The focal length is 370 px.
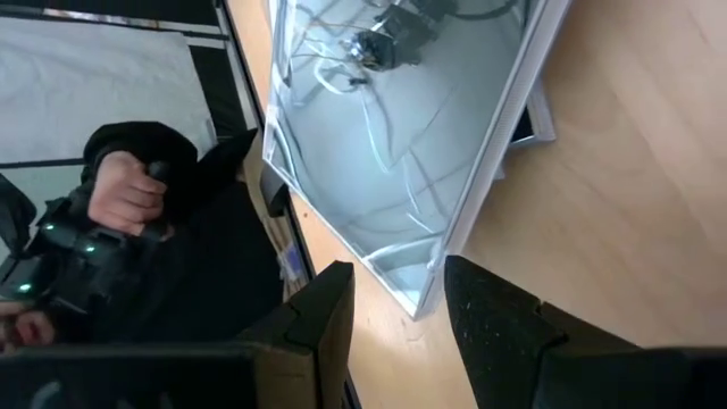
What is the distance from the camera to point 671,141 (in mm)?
81

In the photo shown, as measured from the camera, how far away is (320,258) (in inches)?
8.61

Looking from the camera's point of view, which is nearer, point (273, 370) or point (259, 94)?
point (273, 370)

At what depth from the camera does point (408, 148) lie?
0.363ft

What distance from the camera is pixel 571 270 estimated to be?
0.104 meters

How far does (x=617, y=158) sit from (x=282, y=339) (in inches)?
3.48

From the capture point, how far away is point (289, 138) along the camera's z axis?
164 millimetres

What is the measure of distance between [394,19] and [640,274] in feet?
0.314

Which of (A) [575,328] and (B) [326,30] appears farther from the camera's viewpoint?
(B) [326,30]

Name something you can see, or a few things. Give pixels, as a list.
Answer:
- clear jewel case (398,136)

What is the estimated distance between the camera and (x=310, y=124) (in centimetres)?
15.0

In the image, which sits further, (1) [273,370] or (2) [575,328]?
(2) [575,328]

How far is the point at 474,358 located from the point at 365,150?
0.073 m

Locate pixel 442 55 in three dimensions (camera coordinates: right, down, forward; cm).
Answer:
(2.0, -4.0, 9.7)

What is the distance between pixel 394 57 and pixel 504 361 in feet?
0.278

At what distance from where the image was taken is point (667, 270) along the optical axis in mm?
86

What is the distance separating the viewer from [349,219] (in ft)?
0.460

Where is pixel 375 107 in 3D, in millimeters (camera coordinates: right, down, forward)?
(3, -32, 118)
